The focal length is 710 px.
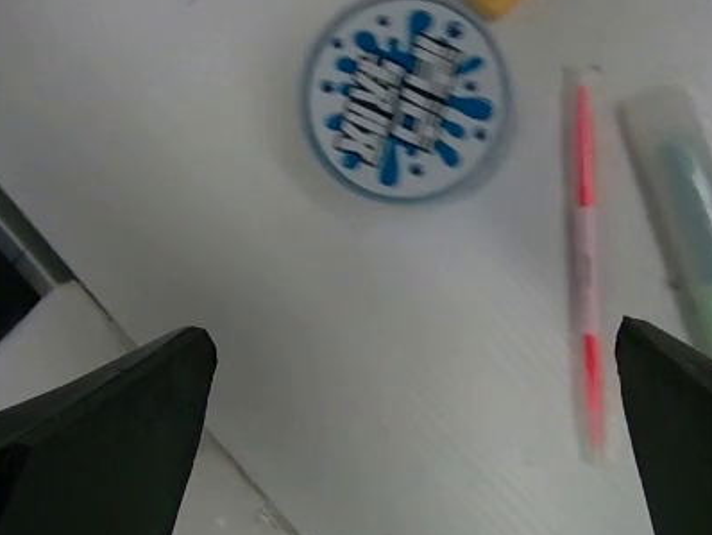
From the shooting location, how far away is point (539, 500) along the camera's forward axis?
0.901 feet

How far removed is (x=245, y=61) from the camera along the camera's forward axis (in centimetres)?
28.6

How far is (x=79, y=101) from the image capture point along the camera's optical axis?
304 mm

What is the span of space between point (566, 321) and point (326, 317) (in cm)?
9.5

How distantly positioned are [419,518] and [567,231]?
129 mm

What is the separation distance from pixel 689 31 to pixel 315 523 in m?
0.243

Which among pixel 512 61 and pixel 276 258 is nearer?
pixel 512 61

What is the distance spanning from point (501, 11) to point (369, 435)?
0.566 feet

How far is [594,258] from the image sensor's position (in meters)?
0.261

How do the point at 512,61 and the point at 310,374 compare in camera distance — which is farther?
the point at 310,374

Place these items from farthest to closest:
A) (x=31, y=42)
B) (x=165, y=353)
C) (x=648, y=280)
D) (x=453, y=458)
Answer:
1. (x=31, y=42)
2. (x=453, y=458)
3. (x=648, y=280)
4. (x=165, y=353)

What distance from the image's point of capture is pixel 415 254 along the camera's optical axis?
27.8 cm

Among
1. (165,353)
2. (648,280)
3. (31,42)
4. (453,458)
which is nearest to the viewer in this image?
(165,353)

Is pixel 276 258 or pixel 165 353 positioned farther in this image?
pixel 276 258

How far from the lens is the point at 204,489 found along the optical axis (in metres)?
0.306

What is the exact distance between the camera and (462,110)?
0.662 feet

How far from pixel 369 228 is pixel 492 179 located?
0.052 meters

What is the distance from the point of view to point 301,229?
287 millimetres

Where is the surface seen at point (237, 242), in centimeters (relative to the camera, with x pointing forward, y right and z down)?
(29.4, -4.8, -1.0)

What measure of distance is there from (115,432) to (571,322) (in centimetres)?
19.5

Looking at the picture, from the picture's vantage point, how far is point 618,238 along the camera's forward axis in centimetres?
25.9

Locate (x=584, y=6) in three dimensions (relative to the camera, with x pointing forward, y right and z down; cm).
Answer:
(25.4, 8.5, -9.8)

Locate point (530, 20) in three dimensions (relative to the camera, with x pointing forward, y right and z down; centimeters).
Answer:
(25.9, 6.6, -9.3)
